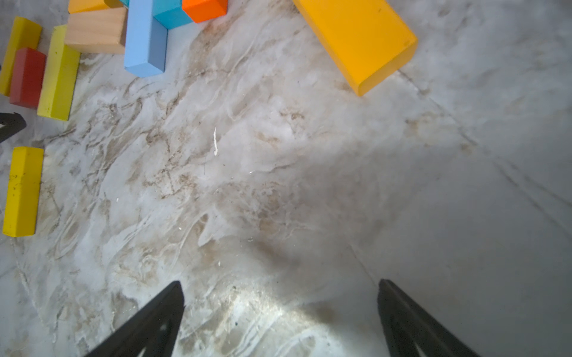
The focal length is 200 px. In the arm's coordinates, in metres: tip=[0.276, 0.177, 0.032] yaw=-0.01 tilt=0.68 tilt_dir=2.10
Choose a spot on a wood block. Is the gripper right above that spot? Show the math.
Wood block: at (62, 65)
Going straight down, the gripper lands at: (296, 277)
Offset right in the picture ≈ -0.240 m
Offset up in the picture ≈ 0.165 m
Picture right, in the arm's axes = (cos(yaw), sin(yaw)) = (cos(-0.01), sin(-0.01)) = (1.000, -0.010)
Picture up, in the arm's axes = (-sin(yaw), cos(yaw)) = (0.010, 1.000)
Move = offset right * picture right + offset up * picture up = -0.240 * (1.000, -0.010) + 0.165 * (0.010, 1.000) = (-0.238, 0.167) m
Goal = tip + move = (0.276, 0.177) + (-0.238, 0.167) = (0.038, 0.344) m
Length of the move = sqrt((-0.238)^2 + 0.167^2) = 0.291 m
Lined up (within 0.02 m)? 0.291 >= 0.02, so no
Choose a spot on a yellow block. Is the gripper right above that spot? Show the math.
Yellow block: at (368, 40)
Going straight down, the gripper lands at: (296, 277)
Offset right in the picture ≈ 0.041 m
Offset up in the picture ≈ 0.110 m
Picture right, in the arm's axes = (cos(yaw), sin(yaw)) = (cos(-0.01), sin(-0.01)) = (1.000, -0.010)
Picture up, in the arm's axes = (-sin(yaw), cos(yaw)) = (0.010, 1.000)
Move = offset right * picture right + offset up * picture up = 0.041 * (1.000, -0.010) + 0.110 * (0.010, 1.000) = (0.042, 0.110) m
Goal = tip + move = (0.276, 0.177) + (0.042, 0.110) = (0.318, 0.287) m
Length of the move = sqrt(0.042^2 + 0.110^2) = 0.118 m
Lined up (within 0.02 m)? 0.118 >= 0.02, so no
